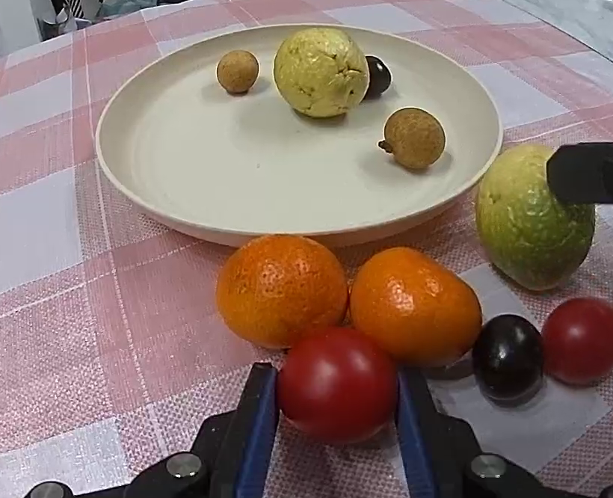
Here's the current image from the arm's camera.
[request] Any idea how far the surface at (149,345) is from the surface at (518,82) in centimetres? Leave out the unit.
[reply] 28.7
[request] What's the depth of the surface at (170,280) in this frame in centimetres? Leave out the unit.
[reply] 17.1
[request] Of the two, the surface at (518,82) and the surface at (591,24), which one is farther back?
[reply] surface at (591,24)
